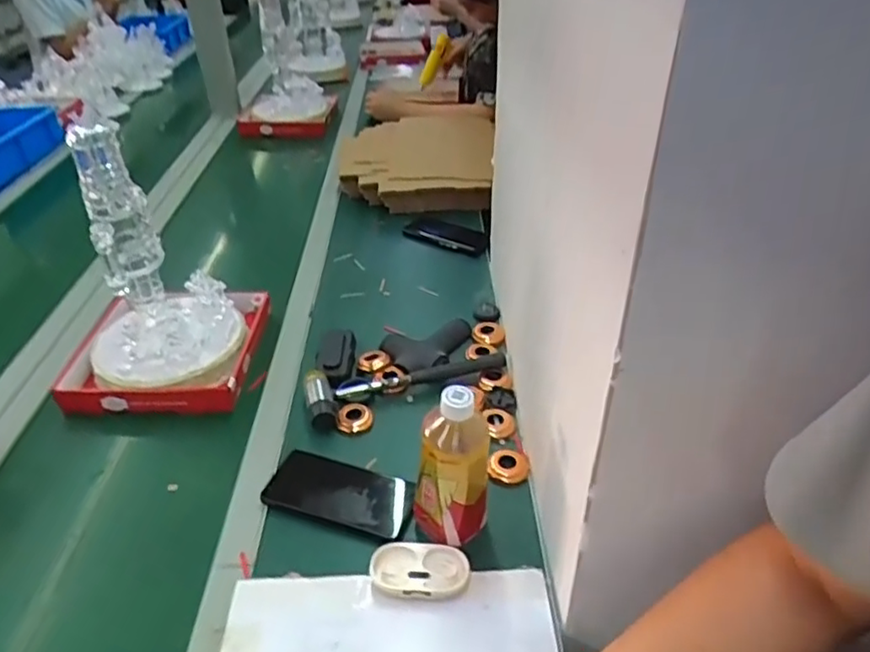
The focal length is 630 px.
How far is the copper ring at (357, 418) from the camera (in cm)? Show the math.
Opposite edges: (336, 419), (373, 418)
Real size ≈ 4.8 cm
Size in pixels = √((373 - 336)² + (419 - 418)²) = 37 px
Distance from the camera = focal length × real size / size in pixels = 630 × 4.8 / 37 = 81.7 cm
